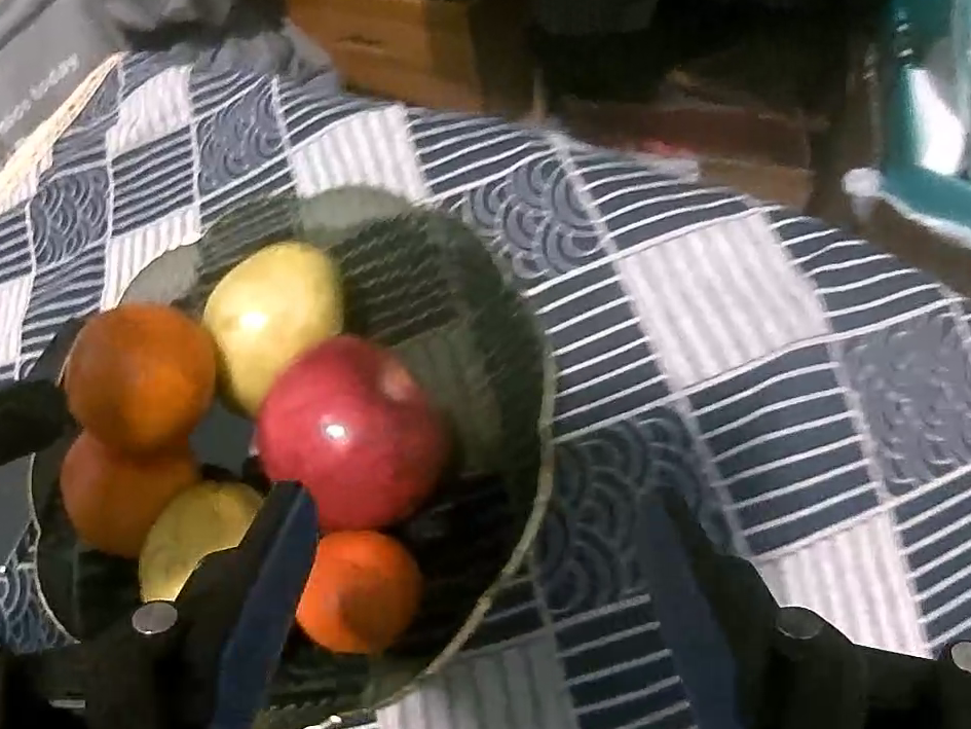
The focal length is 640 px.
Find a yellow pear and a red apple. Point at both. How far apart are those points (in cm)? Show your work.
Yellow pear: at (206, 518), depth: about 21.0 cm
Red apple: at (348, 426), depth: about 20.8 cm
Offset in the image plane: about 6.6 cm
Depth offset = 21.0 - 20.8 = 0.2 cm
Total distance = sqrt(offset in the image plane^2 + depth offset^2) = sqrt(6.6^2 + 0.2^2) = 6.6 cm
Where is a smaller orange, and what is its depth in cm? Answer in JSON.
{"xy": [360, 597], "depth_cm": 19.5}
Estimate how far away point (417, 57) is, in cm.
77.5
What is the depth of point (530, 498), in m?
0.207
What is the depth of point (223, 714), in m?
0.062
